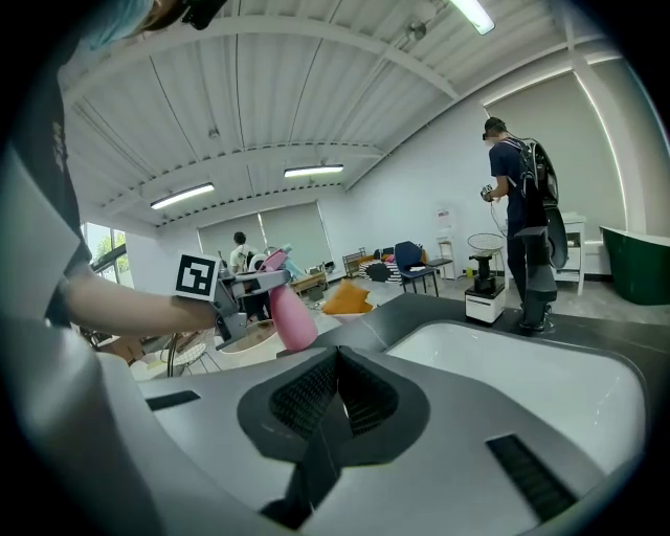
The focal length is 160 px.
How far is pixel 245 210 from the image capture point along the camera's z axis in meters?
3.87

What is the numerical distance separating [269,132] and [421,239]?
3363 mm

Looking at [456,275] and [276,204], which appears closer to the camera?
[456,275]

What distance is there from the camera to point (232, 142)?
1.76 meters

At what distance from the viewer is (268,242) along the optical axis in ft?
13.87

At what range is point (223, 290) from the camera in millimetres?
205

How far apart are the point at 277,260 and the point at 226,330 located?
155 millimetres

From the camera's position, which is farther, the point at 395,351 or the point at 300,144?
the point at 300,144

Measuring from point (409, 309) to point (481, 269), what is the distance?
24.3 cm

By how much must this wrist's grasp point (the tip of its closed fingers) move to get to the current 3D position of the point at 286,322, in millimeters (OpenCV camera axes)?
(-93, 56, 188)

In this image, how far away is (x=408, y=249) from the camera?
2201 mm

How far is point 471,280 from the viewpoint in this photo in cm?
206.1

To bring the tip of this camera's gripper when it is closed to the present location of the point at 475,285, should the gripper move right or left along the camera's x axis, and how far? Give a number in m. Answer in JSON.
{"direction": "right", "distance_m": 0.313}

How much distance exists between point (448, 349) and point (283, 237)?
180.40 inches

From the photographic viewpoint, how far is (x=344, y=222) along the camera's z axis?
196.34 inches

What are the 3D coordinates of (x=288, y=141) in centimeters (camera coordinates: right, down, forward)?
(-83.0, -215.1, 221.7)

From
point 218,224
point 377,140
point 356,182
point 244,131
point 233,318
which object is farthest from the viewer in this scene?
point 356,182

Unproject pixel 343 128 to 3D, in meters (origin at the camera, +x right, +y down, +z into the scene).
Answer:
(0.117, -2.414, 2.210)

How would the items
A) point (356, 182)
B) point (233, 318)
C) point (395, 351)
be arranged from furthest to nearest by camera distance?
1. point (356, 182)
2. point (395, 351)
3. point (233, 318)

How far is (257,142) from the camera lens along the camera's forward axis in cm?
196.7

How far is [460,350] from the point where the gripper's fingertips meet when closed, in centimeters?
32.7

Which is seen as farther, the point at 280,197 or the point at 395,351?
the point at 280,197

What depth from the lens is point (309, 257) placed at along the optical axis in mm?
4707

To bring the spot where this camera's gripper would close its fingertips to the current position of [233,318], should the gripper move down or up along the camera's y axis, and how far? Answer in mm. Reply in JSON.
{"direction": "down", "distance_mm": 32}

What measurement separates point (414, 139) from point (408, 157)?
375mm

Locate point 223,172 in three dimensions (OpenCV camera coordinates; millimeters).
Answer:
(-2150, -1813, 2346)

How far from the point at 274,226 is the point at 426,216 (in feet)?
12.55
